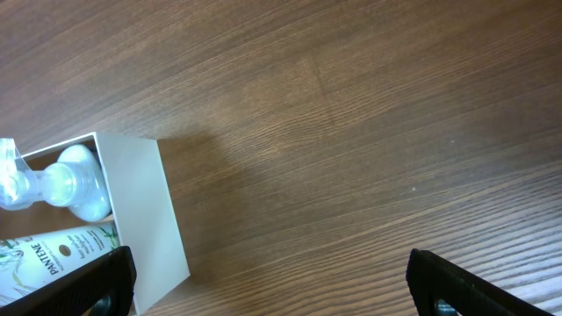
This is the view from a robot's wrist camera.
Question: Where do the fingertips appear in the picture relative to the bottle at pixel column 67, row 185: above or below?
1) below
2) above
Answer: 1)

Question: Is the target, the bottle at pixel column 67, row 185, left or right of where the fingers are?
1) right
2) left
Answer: 2)

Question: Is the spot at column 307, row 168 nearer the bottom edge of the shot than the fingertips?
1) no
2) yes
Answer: 1)

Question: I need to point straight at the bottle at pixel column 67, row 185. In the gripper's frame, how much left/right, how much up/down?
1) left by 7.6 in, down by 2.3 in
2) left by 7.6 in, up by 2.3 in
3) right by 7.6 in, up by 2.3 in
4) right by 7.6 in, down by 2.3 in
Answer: 1)

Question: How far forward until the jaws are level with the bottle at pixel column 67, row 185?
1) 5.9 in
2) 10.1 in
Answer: 1)

